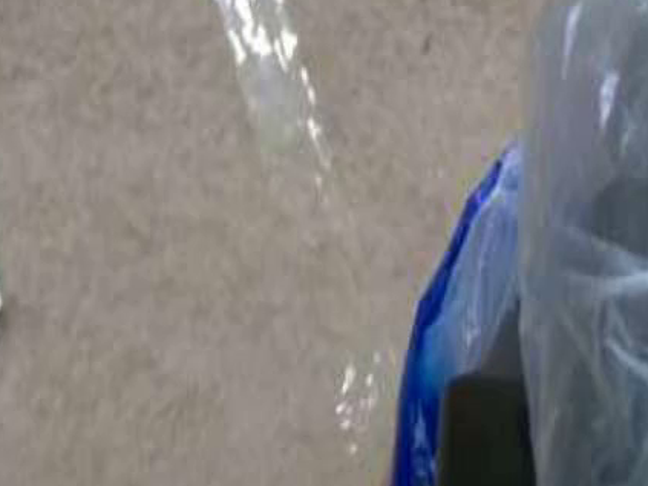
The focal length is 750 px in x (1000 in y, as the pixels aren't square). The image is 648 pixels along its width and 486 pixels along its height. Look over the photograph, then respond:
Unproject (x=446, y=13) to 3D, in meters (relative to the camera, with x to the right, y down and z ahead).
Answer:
(0.088, -0.120, 0.536)

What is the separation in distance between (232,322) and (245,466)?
64 millimetres

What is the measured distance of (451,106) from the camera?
0.51 m

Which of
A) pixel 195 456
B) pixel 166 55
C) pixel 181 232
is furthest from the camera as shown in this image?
pixel 166 55

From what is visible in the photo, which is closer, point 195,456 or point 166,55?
point 195,456

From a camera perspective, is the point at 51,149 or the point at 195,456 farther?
the point at 51,149

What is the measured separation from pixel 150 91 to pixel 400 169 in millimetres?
155

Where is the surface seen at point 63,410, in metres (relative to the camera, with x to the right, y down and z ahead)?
(-0.133, 0.067, 0.425)

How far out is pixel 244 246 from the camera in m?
0.46

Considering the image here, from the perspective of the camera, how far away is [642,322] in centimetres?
8.9

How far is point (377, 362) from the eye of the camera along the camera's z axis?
439 mm

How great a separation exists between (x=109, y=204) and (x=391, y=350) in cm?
17.3

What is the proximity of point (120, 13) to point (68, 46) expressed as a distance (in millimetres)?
35

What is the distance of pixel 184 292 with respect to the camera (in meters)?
0.45

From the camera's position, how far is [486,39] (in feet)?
1.74

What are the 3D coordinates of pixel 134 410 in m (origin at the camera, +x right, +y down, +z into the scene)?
(-0.099, 0.068, 0.426)

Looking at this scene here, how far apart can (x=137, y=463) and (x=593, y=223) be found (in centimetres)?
35.8

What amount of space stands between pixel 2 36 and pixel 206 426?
22.3cm

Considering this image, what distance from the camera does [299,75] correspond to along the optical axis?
0.51 metres

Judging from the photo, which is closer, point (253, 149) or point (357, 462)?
point (357, 462)

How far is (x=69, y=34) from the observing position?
0.51 metres

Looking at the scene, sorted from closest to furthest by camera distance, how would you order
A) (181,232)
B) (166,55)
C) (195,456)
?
1. (195,456)
2. (181,232)
3. (166,55)

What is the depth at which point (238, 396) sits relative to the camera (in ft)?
1.41
